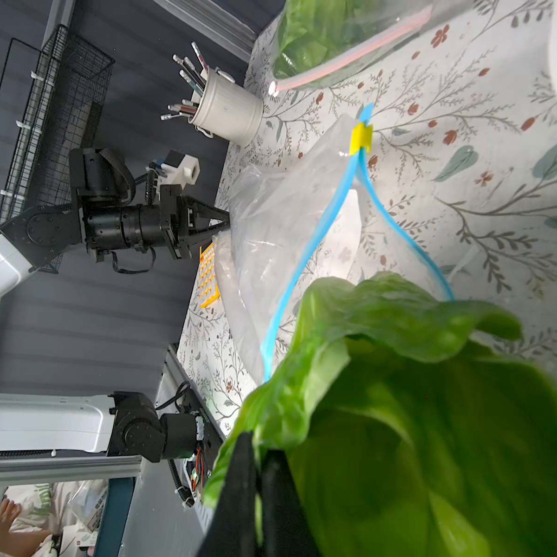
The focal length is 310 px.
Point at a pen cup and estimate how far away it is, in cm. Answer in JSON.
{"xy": [231, 109], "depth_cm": 55.4}
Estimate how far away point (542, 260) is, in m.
0.184
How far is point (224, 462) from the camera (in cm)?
9.7
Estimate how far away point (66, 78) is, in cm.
60.7
